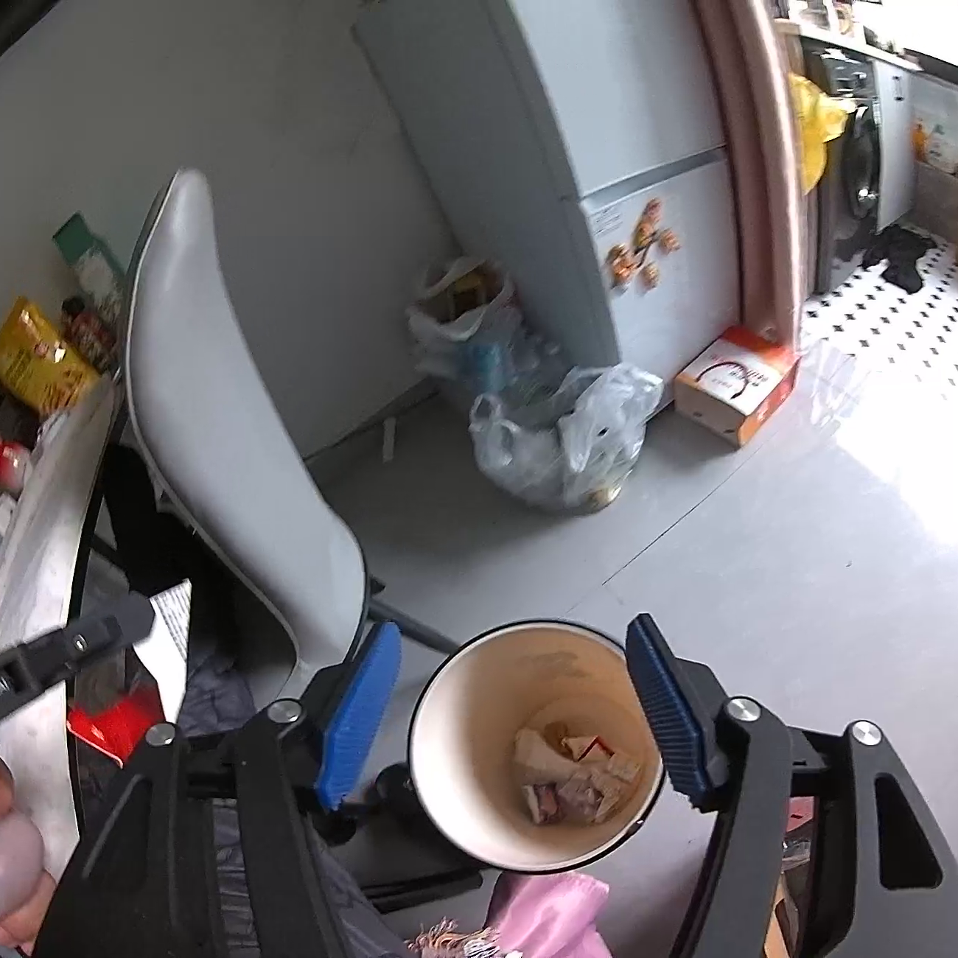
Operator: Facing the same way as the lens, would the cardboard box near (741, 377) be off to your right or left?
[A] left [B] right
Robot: B
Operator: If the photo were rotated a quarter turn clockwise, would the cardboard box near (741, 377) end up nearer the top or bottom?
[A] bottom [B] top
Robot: A
